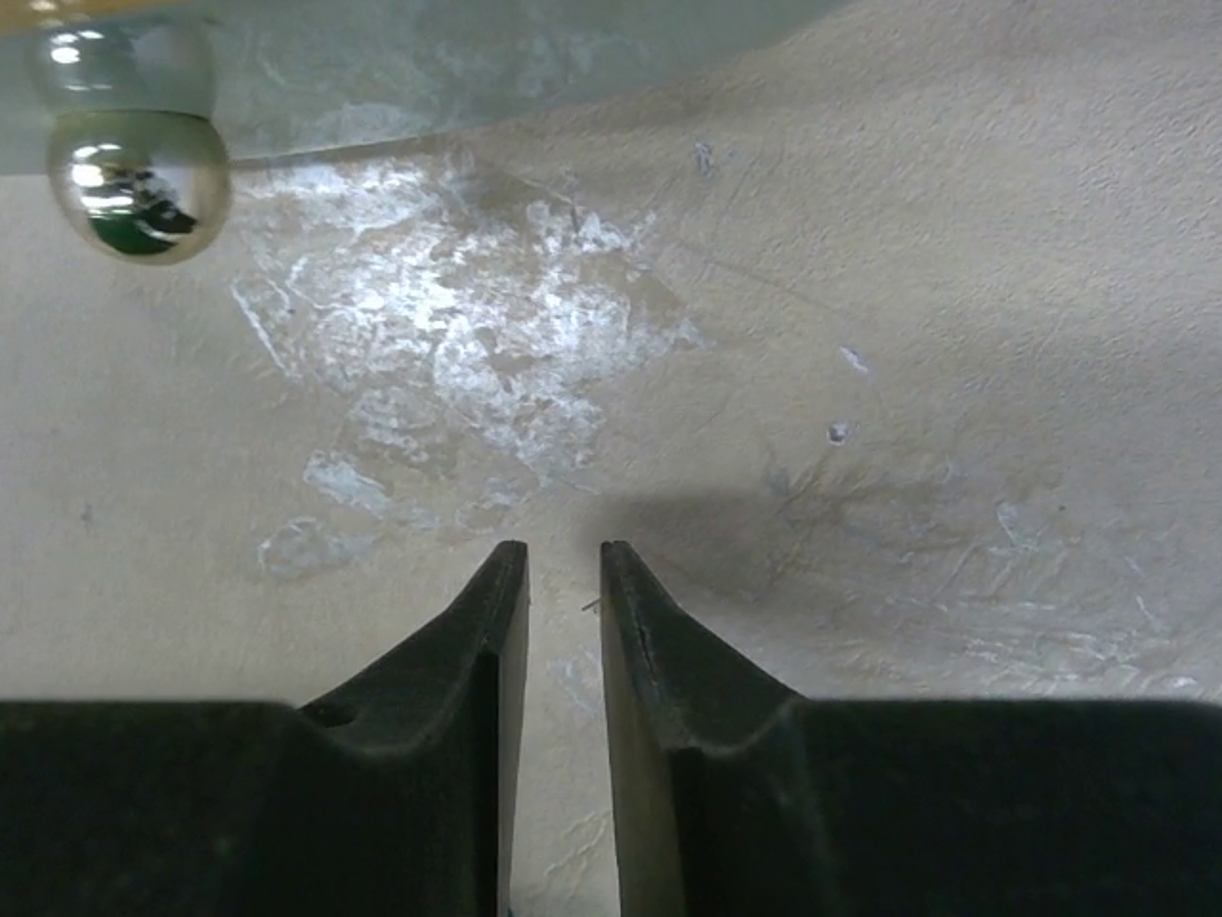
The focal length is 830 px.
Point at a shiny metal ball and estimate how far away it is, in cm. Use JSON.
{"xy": [136, 161], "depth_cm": 10.4}
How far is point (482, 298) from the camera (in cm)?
16.3
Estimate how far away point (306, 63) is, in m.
0.157
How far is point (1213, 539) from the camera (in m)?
0.135
